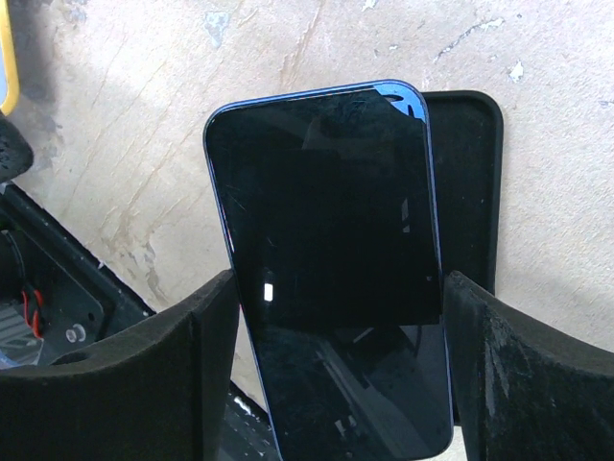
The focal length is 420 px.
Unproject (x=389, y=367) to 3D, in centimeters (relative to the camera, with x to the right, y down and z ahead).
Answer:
(2.9, 4.8, 14.4)

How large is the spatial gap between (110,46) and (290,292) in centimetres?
20.8

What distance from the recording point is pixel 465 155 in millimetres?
169

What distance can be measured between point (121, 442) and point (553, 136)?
171 millimetres

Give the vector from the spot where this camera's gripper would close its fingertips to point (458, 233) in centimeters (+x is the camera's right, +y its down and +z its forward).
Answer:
(5.4, -1.6, 3.0)

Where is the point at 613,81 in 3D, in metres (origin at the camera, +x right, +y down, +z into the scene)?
(0.114, -0.056, 0.144)

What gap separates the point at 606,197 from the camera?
152mm

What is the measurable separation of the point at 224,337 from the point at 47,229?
258 mm

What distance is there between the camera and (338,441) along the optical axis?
156mm

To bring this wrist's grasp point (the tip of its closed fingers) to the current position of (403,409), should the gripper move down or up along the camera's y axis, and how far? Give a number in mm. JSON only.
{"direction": "down", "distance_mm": 48}

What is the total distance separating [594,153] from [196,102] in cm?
19.7

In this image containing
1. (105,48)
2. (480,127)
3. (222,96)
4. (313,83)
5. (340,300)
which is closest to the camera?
(340,300)

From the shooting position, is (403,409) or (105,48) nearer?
(403,409)

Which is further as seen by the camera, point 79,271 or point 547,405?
point 79,271

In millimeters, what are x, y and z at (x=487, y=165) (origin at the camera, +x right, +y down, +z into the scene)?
(74, -27, 165)

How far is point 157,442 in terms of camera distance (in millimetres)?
83

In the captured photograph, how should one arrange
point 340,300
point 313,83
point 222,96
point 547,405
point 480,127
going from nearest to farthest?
point 547,405 < point 340,300 < point 480,127 < point 313,83 < point 222,96

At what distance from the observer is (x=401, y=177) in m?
0.127

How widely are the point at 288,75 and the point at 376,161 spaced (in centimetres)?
10.2

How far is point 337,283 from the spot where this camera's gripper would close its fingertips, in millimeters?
10

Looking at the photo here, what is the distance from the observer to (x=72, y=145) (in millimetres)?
294

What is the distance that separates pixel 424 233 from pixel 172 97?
17.8 cm

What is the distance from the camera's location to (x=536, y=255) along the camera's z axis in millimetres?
168

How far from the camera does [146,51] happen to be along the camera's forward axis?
24.8cm

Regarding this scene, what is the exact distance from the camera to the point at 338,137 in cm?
12.7

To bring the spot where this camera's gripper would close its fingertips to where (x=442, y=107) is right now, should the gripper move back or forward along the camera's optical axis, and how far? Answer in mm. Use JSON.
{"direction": "forward", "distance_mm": 22}
